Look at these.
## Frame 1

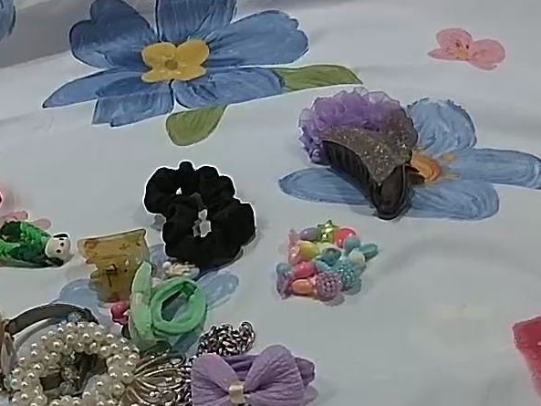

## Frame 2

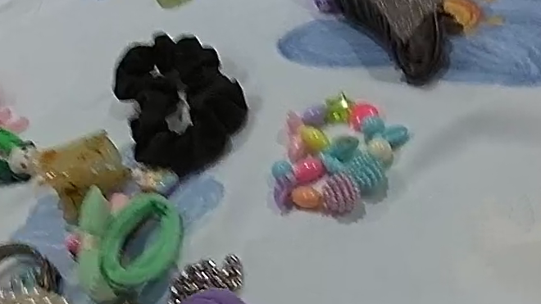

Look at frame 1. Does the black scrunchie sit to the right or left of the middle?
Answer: left
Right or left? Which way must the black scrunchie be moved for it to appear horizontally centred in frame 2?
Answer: right
